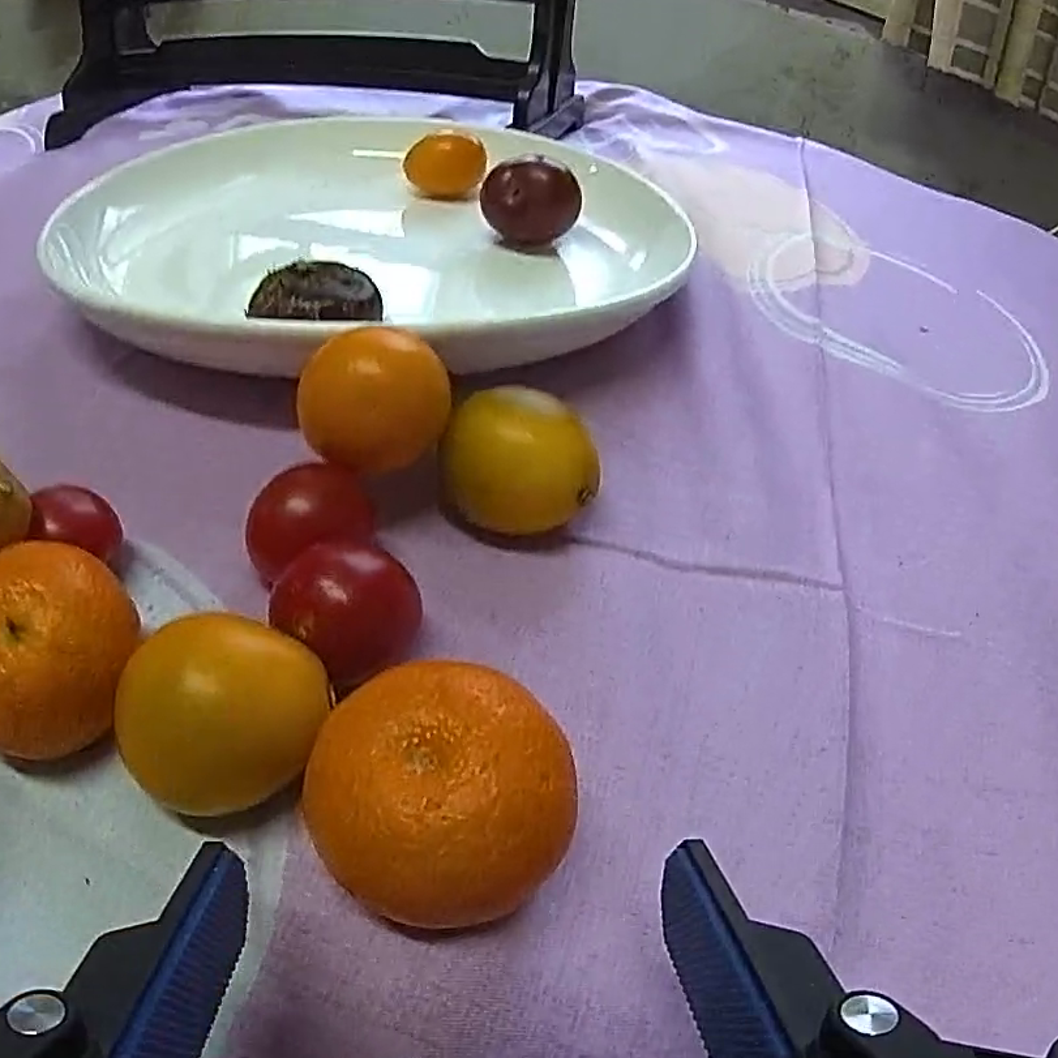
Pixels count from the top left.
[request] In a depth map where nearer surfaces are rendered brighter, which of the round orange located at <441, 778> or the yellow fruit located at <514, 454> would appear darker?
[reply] the yellow fruit
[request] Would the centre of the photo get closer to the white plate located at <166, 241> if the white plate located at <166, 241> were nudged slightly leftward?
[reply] no
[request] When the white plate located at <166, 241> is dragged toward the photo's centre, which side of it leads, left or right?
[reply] right
